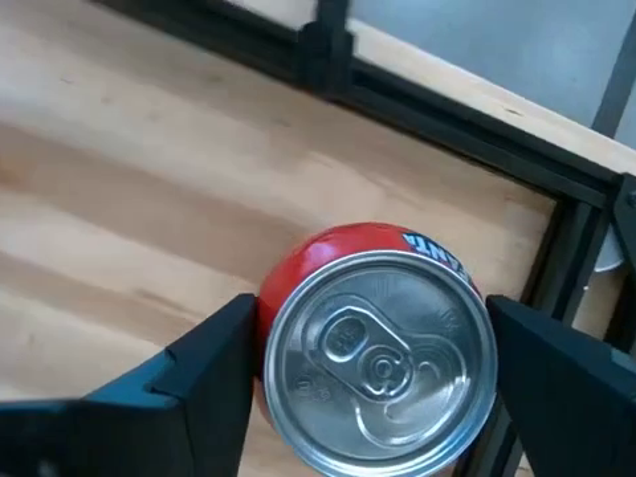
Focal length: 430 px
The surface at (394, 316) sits 9.0cm from the camera.
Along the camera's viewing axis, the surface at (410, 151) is 20.8cm out.
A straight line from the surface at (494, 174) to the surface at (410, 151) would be 4.5cm long.
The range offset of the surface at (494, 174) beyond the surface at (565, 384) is 14.0cm.
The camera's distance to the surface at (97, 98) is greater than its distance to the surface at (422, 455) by 10.7cm.
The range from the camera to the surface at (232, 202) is 20.5cm.
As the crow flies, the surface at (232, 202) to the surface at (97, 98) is 7.6cm.
